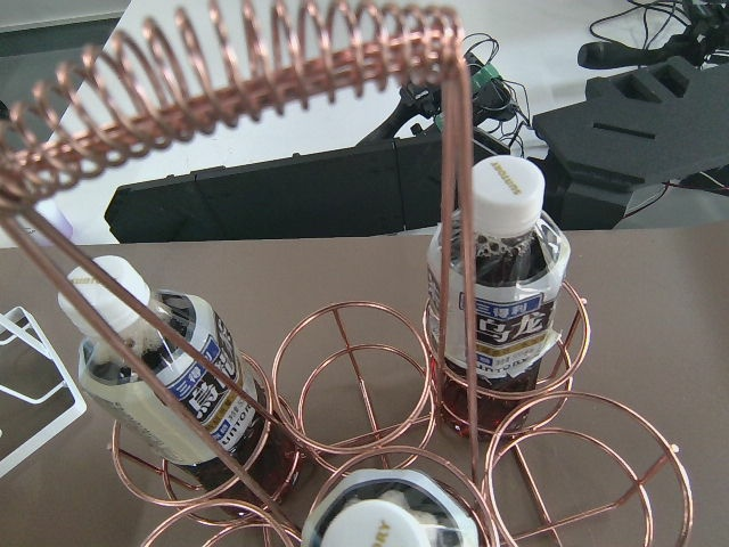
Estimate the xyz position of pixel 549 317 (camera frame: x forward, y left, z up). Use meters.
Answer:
(0.245, -0.085, -0.019)

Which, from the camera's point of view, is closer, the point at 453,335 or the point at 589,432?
the point at 453,335

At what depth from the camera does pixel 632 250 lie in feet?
1.420

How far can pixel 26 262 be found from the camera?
518 mm

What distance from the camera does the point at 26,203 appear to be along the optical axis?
104mm

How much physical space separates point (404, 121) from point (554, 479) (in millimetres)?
426

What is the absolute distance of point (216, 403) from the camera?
0.829 ft

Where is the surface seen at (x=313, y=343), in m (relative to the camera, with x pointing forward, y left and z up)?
(0.426, 0.041, -0.054)

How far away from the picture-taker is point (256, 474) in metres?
0.309

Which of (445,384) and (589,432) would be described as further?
(589,432)

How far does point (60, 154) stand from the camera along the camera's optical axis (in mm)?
99

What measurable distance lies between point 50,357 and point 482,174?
39.8 centimetres

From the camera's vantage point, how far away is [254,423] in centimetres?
28.7

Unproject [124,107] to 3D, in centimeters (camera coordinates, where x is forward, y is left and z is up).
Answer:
(81.2, 36.9, 25.9)

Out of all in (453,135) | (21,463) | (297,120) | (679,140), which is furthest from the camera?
(297,120)

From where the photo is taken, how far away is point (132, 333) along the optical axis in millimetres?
219

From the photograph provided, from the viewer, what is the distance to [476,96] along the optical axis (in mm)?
563

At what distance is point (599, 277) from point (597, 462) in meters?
0.147

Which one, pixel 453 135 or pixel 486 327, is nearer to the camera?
pixel 453 135

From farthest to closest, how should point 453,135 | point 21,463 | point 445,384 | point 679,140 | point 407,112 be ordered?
point 407,112 → point 679,140 → point 21,463 → point 445,384 → point 453,135

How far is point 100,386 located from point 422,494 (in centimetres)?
14.3

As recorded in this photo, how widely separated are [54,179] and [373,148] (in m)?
0.393

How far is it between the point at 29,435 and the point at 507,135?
557 mm
